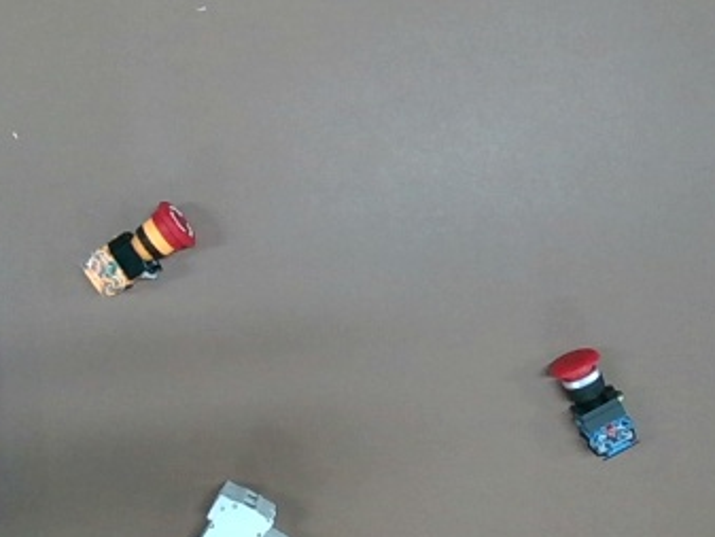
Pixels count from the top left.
From the lens, the surface at 266,501 is about 0.62 m away.
The depth of the surface at 247,60 is 0.61 m.
The range from the camera to the surface at 100,393 is 0.63 m.
The image puts the surface at 533,521 at a depth of 0.64 m.
The straight-line distance between the surface at 247,60 and the surface at 535,414 is 0.35 m.
In camera coordinates, the surface at 425,90 has a depth of 0.62 m.
The distance between the lens and the surface at 535,414 is 0.63 m.
